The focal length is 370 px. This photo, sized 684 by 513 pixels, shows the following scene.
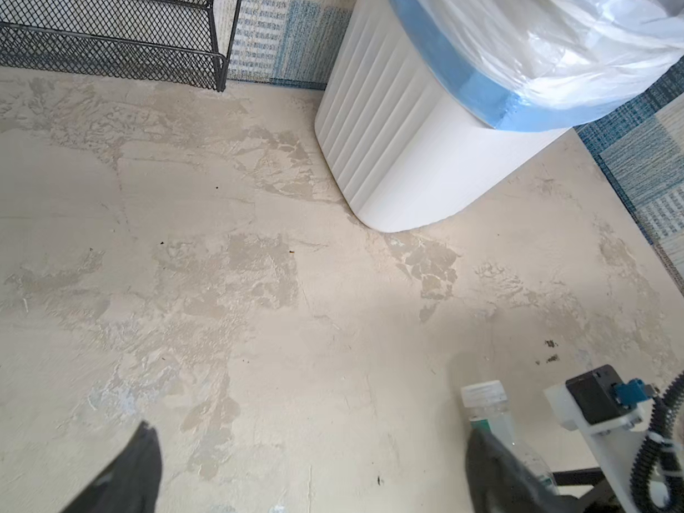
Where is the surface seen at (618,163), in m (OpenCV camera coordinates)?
(0.562, -0.181, 0.800)

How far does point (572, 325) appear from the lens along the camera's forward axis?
1.774 feet

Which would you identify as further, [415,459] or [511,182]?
[511,182]

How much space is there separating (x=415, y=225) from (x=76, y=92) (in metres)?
0.41

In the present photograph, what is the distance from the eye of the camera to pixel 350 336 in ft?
1.30

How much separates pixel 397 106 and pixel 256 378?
0.27m

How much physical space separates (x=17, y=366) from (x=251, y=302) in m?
0.19

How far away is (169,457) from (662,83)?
3.135 feet

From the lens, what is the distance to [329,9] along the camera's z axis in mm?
466

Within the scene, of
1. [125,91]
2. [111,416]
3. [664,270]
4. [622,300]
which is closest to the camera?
[111,416]

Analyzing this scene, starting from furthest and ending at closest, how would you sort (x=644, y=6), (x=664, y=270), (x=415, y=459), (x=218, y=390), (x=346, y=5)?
(x=664, y=270) → (x=346, y=5) → (x=415, y=459) → (x=218, y=390) → (x=644, y=6)

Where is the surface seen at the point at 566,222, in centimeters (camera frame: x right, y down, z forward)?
(36.5, -5.5, 64.0)

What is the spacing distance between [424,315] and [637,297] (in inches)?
16.13

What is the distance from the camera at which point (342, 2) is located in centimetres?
46.5

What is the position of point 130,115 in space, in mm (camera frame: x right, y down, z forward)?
(-241, -150, 397)

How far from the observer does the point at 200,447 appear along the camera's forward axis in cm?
30.3

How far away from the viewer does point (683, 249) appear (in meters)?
0.73

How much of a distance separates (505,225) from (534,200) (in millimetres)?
101

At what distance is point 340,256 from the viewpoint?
0.43m

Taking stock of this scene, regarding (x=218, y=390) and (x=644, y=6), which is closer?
(x=644, y=6)

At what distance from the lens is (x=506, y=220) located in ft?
1.90

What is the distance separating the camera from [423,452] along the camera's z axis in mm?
378

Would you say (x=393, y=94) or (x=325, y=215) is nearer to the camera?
(x=393, y=94)
